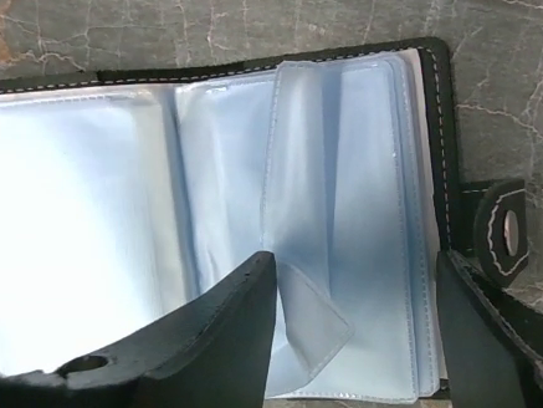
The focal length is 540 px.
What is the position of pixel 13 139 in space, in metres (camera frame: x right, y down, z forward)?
(-0.074, -0.019, 0.171)

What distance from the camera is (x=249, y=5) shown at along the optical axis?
159 mm

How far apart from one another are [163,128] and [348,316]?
7.5cm

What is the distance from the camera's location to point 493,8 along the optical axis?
0.136m

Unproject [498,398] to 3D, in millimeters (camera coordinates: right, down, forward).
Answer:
(36, 31, 79)

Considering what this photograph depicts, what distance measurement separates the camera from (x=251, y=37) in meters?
0.160

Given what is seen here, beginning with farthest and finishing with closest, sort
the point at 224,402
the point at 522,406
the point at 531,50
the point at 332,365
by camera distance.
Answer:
the point at 332,365, the point at 531,50, the point at 224,402, the point at 522,406

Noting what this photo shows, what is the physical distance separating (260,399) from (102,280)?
0.232 feet

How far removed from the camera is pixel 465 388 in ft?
0.349

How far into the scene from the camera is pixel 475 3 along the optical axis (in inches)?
5.40

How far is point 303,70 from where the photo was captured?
5.58 inches

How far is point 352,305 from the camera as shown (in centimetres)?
15.0

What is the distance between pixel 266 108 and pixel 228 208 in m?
0.031

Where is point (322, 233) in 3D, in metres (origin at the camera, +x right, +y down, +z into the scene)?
(0.015, 0.008, 0.148)

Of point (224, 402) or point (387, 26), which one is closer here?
point (224, 402)

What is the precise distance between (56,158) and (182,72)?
44mm

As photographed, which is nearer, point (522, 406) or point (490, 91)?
point (522, 406)

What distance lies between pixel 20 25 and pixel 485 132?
0.490 feet

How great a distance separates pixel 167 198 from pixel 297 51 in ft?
0.187

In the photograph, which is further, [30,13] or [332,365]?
[30,13]

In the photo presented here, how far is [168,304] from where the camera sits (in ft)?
0.554

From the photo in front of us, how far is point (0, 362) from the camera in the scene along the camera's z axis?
0.188m

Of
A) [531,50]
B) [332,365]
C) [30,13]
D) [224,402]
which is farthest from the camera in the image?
[30,13]
